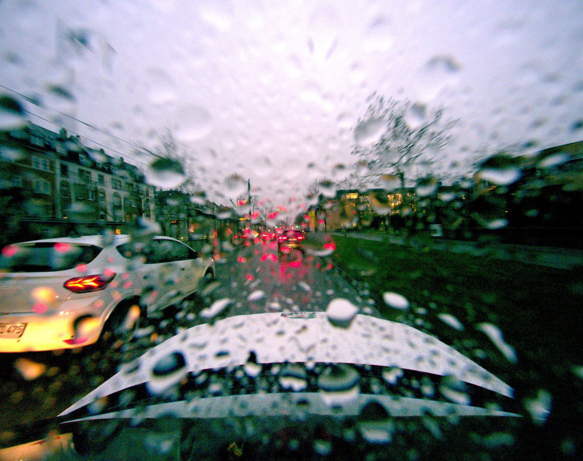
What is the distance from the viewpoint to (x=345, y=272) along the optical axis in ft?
23.6

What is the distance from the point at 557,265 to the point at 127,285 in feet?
34.4

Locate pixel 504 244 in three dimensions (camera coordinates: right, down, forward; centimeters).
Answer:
(1077, 79, 1126)

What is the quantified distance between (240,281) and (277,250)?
247 inches

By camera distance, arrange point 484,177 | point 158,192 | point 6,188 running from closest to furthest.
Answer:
point 484,177
point 158,192
point 6,188

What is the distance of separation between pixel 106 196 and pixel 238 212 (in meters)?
38.5

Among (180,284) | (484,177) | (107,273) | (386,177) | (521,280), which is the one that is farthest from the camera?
(484,177)

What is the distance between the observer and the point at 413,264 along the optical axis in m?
7.53

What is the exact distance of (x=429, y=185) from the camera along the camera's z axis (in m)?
26.7

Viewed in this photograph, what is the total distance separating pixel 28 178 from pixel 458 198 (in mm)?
57563

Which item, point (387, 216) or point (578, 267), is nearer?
point (578, 267)

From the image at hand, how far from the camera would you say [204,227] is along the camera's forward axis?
1345 centimetres

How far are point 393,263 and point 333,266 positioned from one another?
221 centimetres

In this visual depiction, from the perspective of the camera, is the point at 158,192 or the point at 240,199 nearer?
the point at 240,199

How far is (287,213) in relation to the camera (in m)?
13.0

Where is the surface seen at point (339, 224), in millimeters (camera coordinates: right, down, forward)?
(15493, -1480, 76967)

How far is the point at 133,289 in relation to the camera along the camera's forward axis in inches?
117

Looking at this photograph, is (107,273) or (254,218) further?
(254,218)

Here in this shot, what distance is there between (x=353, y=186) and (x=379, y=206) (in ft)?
65.7

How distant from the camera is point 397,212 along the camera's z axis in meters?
42.8

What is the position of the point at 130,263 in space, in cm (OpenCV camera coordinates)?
(-218, 44, 288)

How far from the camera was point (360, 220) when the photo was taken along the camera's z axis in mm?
56051

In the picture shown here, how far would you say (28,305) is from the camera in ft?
6.26
